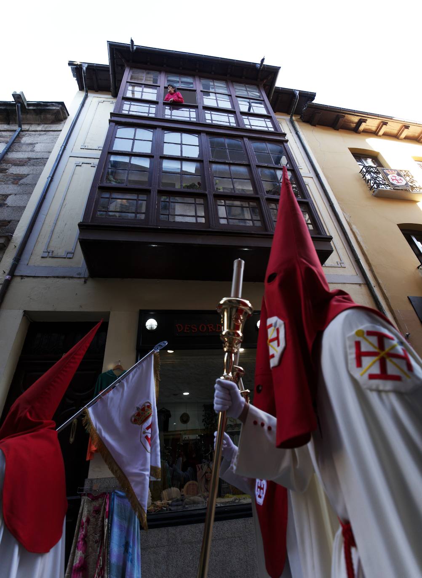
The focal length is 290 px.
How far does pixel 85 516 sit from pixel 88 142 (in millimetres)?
8148

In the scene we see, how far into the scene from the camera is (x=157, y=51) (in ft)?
29.4

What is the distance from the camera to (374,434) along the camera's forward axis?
1.01 m

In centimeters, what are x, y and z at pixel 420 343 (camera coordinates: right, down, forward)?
(421, 110, 586)

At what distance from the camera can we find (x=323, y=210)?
7914 mm

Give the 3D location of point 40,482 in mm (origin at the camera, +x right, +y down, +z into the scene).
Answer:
(-1178, 1341, 2021)

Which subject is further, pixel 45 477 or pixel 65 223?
pixel 65 223

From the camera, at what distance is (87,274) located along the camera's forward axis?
5.49m

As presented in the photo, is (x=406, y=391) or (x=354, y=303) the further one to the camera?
(x=354, y=303)

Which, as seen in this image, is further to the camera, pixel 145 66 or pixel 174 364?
pixel 145 66

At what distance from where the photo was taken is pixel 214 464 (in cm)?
134

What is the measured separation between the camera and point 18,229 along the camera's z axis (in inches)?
232

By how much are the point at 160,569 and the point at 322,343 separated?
11.9ft

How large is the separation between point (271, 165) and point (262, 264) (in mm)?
2824

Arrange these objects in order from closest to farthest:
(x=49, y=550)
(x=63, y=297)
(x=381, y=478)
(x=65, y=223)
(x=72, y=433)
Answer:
(x=381, y=478) < (x=49, y=550) < (x=72, y=433) < (x=63, y=297) < (x=65, y=223)

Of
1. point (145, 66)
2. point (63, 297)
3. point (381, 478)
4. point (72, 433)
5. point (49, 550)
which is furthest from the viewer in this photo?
point (145, 66)

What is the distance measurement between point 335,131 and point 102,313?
1088 centimetres

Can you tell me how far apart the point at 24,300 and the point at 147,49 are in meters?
8.49

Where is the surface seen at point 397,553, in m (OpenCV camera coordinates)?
(0.56, 0.80, 0.89)

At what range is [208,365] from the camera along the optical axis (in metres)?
5.56

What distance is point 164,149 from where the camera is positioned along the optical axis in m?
6.71

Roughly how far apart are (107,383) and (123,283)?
196 centimetres

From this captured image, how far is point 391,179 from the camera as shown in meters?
9.08
